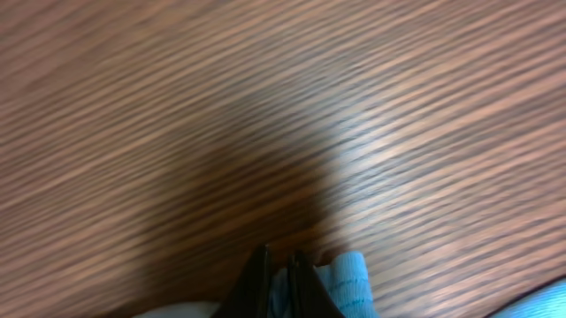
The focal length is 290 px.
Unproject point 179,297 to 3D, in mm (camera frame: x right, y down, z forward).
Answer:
(-40, 53, 110)

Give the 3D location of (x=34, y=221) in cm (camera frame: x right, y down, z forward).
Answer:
(-10.1, 2.5, 11.5)

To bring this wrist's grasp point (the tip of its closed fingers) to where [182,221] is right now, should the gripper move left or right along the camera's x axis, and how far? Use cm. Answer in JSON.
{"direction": "left", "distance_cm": 3.8}

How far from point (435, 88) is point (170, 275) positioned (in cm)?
12.3

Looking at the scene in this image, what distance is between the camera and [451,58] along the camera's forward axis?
0.107m

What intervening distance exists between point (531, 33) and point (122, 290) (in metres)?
0.184

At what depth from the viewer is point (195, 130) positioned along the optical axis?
11.2 cm

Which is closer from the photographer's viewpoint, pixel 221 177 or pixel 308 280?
pixel 308 280

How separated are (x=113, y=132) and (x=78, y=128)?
15 millimetres

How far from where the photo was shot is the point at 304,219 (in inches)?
4.26

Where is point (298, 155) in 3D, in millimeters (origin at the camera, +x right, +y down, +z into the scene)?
(5, -2, 109)

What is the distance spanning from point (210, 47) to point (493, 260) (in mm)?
133

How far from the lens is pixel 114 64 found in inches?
4.53

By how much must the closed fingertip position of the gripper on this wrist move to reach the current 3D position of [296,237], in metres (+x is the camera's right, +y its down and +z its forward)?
(0.006, -0.005, 0.013)

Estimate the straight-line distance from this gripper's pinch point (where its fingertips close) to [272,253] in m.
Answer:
0.014

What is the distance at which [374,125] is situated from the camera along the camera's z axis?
0.108 m

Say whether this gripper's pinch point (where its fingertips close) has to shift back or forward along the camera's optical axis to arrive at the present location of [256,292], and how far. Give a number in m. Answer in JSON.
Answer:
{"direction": "back", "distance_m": 0.031}

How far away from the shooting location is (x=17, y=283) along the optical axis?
0.114m

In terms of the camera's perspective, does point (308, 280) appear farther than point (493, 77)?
No

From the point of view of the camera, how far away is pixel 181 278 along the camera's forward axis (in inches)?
4.34

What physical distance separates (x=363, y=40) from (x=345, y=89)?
0.020 metres

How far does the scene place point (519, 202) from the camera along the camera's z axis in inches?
4.08

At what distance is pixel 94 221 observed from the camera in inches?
4.46

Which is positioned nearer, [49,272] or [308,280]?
[308,280]

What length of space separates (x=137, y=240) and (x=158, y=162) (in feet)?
0.105
